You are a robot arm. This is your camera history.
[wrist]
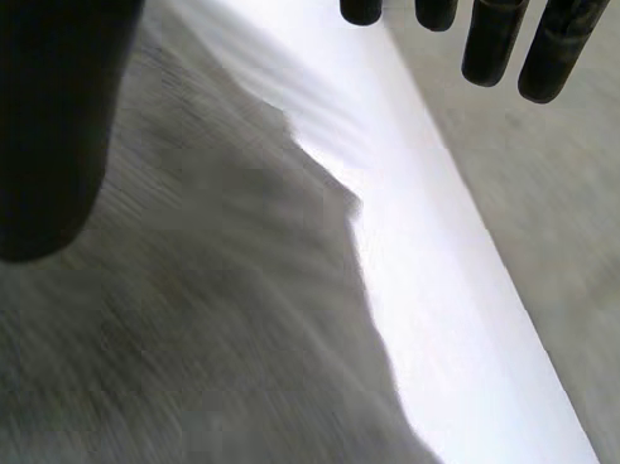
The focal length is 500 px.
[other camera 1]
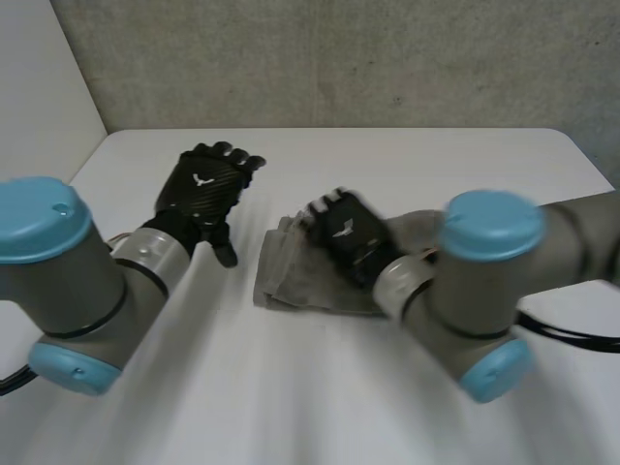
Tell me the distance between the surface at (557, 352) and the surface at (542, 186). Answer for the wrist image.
About 205 mm
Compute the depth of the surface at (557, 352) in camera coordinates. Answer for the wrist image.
About 574 mm
